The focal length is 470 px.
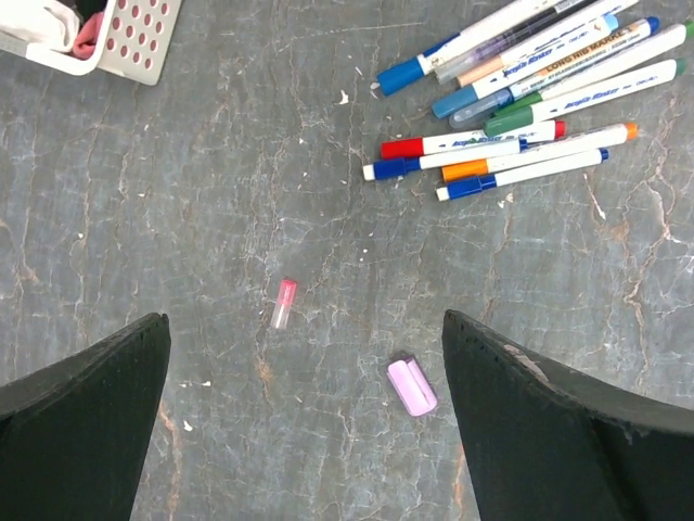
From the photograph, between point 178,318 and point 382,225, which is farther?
point 178,318

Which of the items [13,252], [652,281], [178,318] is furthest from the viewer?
[13,252]

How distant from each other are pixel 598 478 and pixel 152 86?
0.426 m

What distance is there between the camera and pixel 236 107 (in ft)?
1.246

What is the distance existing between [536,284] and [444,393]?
4.13 inches

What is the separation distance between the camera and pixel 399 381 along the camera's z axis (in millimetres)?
351

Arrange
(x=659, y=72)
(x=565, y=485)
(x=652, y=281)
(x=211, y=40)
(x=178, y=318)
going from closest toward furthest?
(x=565, y=485) → (x=659, y=72) → (x=652, y=281) → (x=211, y=40) → (x=178, y=318)

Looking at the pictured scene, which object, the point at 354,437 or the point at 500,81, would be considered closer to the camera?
the point at 500,81

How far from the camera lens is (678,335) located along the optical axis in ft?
1.068

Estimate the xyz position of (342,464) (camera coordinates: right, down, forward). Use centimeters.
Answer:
(-0.5, 16.7, 38.4)

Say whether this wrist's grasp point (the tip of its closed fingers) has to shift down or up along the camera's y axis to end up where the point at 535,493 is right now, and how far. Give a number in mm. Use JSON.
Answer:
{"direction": "down", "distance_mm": 25}

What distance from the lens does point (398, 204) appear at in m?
0.358

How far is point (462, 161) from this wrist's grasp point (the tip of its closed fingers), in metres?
0.227

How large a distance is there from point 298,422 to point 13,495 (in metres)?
0.339

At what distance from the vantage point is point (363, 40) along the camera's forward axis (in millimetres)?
354

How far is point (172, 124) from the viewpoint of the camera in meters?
0.393

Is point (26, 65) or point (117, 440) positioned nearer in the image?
point (117, 440)

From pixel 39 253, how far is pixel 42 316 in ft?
0.206

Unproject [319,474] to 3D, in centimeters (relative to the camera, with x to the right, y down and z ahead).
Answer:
(-2.4, 17.9, 39.0)

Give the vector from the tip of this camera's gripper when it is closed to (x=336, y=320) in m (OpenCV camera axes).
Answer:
(0.005, 0.029, 0.227)

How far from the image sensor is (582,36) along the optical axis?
31.3cm

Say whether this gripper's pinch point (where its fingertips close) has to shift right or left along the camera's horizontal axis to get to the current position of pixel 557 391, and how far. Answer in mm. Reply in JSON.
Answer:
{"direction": "right", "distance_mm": 52}

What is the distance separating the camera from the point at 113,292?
42.1cm

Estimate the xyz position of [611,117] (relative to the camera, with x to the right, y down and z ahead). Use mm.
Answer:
(174, -94, 324)

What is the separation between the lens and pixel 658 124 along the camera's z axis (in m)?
0.318

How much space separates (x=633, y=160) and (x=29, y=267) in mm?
522

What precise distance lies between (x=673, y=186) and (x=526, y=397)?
29.6 cm
